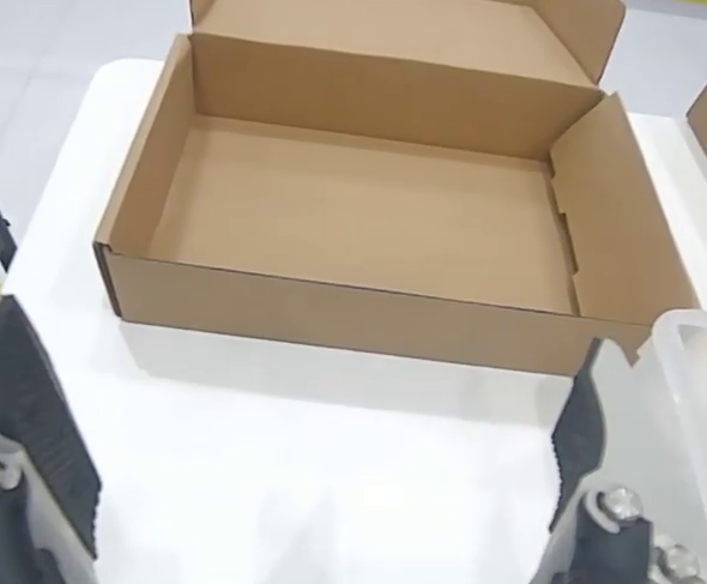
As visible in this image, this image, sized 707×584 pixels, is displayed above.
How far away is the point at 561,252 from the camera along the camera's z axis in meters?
0.43

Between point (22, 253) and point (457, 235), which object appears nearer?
point (22, 253)

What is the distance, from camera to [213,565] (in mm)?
259

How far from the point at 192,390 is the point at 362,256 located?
0.15 m

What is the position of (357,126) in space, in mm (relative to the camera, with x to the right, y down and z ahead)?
(3, -129, 459)

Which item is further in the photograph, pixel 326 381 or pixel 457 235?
pixel 457 235

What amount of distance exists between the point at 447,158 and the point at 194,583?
35.5 cm

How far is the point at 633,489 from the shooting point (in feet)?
0.29

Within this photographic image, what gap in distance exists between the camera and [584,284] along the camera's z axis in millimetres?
400

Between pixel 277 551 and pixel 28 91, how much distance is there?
4.702 ft

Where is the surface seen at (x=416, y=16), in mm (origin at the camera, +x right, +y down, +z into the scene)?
(53, -237, 512)

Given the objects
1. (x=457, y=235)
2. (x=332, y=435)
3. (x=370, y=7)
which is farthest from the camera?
(x=370, y=7)

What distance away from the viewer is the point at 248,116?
1.473 feet

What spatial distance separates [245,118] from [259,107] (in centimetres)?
1.5

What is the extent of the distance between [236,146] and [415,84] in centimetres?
13.9

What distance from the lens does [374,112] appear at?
0.45 m

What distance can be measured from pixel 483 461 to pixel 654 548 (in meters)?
0.24

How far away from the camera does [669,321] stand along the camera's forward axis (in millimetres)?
280

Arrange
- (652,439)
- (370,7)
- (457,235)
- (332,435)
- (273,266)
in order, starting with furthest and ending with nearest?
(370,7) → (457,235) → (273,266) → (332,435) → (652,439)

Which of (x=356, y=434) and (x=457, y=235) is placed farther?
(x=457, y=235)

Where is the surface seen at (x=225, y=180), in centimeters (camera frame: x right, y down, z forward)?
(-9.1, -8.0, 41.0)

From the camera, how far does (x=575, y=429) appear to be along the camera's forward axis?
0.366 ft

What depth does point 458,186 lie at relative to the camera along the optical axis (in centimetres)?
45.3
